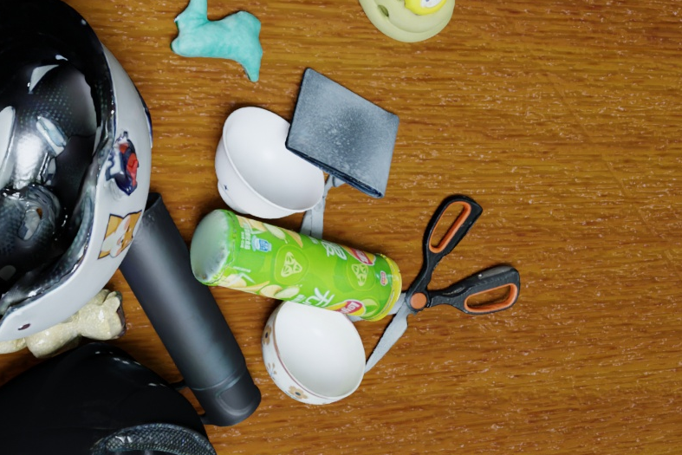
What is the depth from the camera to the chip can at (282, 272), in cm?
78.1
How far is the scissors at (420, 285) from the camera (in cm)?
88.7
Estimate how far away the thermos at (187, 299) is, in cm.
77.9
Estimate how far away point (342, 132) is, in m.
0.788
